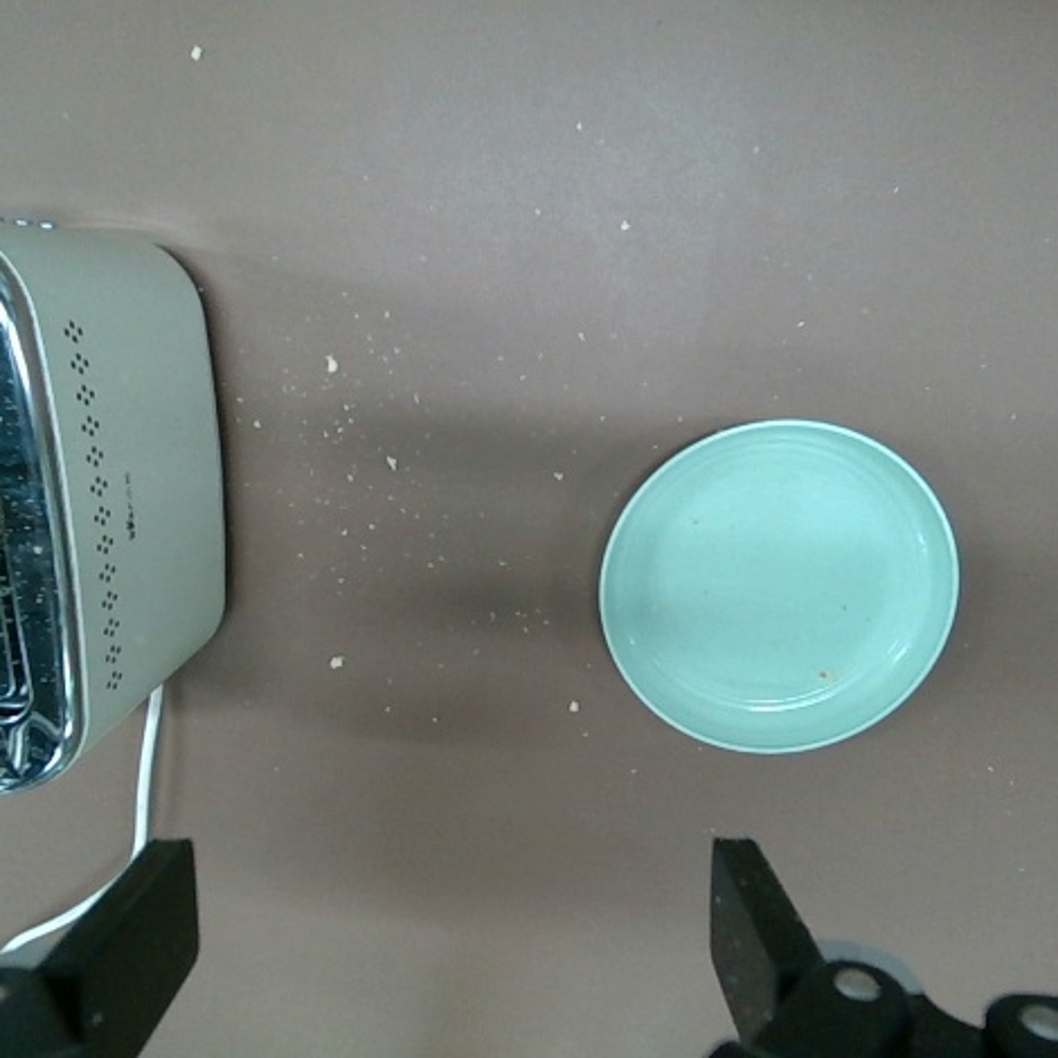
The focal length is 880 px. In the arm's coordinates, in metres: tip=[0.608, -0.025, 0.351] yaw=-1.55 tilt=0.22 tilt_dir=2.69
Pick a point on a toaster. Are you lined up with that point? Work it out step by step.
Toaster: pixel (122, 521)
Going straight down, the gripper lands at: (555, 459)
Error right in the picture: about -0.190 m
Error up in the picture: about 0.000 m
Picture right, in the arm's axes = (cos(yaw), sin(yaw)) = (cos(-1.55), sin(-1.55)) = (0.021, -1.000)
Picture up, in the arm's axes = (-sin(yaw), cos(yaw)) = (1.000, 0.021)
Move = error right * picture right + error up * picture up = -0.190 * (0.021, -1.000) + 0.000 * (1.000, 0.021) = (-0.004, 0.190) m
Target = tip + move = (0.608, -0.025) + (-0.004, 0.190) = (0.604, 0.165) m
Length of the move = sqrt((-0.004)^2 + 0.190^2) = 0.190 m
Lined up (within 0.02 m)? 0.190 >= 0.02, so no
